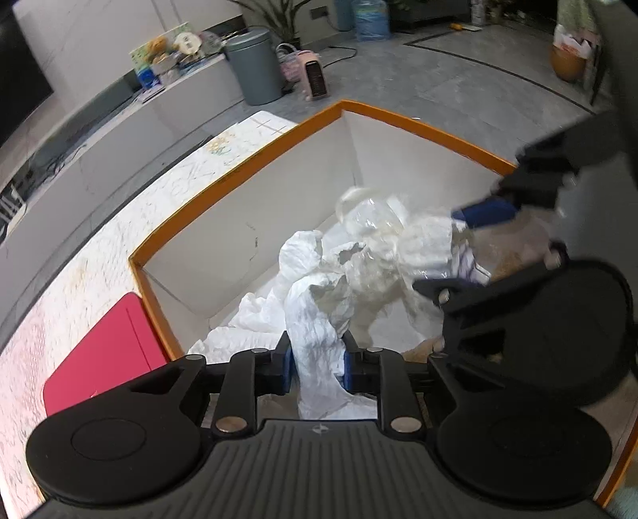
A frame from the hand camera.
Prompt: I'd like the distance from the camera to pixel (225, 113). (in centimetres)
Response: 140.2 cm

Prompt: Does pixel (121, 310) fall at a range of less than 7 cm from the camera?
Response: no

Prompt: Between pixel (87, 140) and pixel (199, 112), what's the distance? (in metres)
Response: 0.643 m

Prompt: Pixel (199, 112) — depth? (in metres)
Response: 1.329 m

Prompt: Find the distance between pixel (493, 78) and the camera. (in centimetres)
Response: 116.5 cm

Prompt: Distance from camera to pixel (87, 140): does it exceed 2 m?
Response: no

